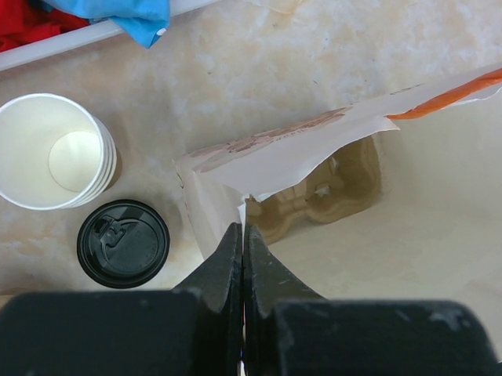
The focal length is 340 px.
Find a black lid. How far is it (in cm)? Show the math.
Position in the image: (124, 233)
Edge pixels: (78, 244), (169, 244)
Apparent span = 169 - 78 = 91 px
Real span ≈ 9.2 cm
Depth = focal length · real span / apparent span = 340 · 9.2 / 91 = 34.4 cm
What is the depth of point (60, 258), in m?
0.376
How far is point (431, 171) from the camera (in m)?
0.301
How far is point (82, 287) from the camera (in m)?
0.379
